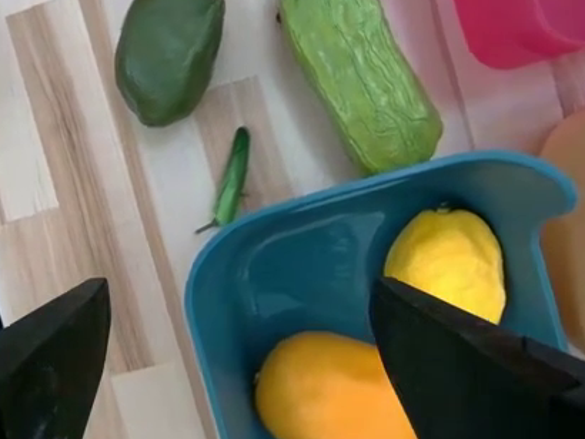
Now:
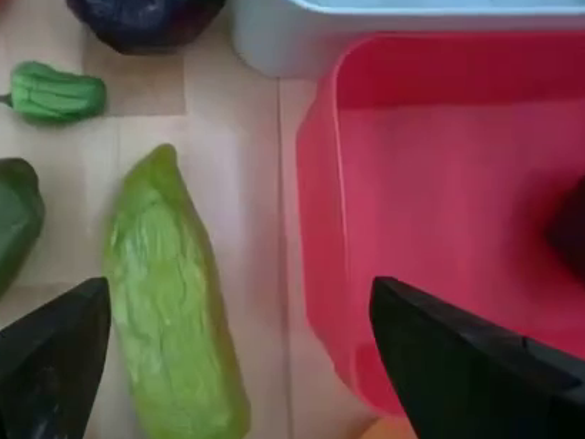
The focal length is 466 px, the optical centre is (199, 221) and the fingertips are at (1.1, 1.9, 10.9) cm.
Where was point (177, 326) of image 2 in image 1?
[363, 44]
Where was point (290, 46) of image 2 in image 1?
out of view
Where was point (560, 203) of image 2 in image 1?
out of view
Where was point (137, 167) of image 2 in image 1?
out of view
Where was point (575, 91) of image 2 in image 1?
out of view
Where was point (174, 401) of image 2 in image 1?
[377, 109]
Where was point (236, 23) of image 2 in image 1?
out of view
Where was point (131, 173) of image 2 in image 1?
out of view
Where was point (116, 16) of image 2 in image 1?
out of view
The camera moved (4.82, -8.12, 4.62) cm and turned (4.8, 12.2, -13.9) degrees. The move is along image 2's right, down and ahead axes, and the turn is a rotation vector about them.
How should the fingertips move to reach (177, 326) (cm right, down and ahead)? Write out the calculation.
Same point in image 1: (363, 44)
Lens distortion: small
With the camera's turn undone = (363, 44) rotated by (-4.8, -12.2, 13.9) degrees = (286, 125)
Disparity in y = 125 − 326 = -201 px
Pixels from centre = 125 − 221 = -96 px
Depth = (focal length × move down − pixels from centre × move ahead) / disparity = (466 × (-8.12) − (-96) × 4.62) / (-201) = (-3783.92 − (-443.52)) / (-201) = -3340.4 / (-201) = 16.6 cm
Right of the camera = (x − centre x) × depth / focal length = (177 − 199) × 16.6 / 466 = -0.8 cm
Down from the camera = (y − centre y) × depth / focal length = (326 − 221) × 16.6 / 466 = 3.7 cm
Offset = (right, down, depth) − fingertips = (-0.8, 3.7, 16.6) − (1.1, 1.9, 10.9) = (-1.9, 1.8, 5.7) cm
If I closed now, would that point be between the fingertips? no
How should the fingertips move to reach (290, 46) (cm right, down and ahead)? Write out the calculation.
Same point in image 1: out of view, so can't triangulate
Estimated depth ≈ 16.7 cm
Right of the camera = (x − centre x) × depth / focal length = (290 − 199) × 16.7 / 466 = 3.3 cm
Down from the camera = (y − centre y) × depth / focal length = (46 − 221) × 16.7 / 466 = -6.3 cm
Offset = (right, down, depth) − fingertips = (3.3, -6.3, 16.7) − (1.1, 1.9, 10.9) = (2.2, -8.2, 5.8) cm
If I closed now, would that point be between the fingertips? no
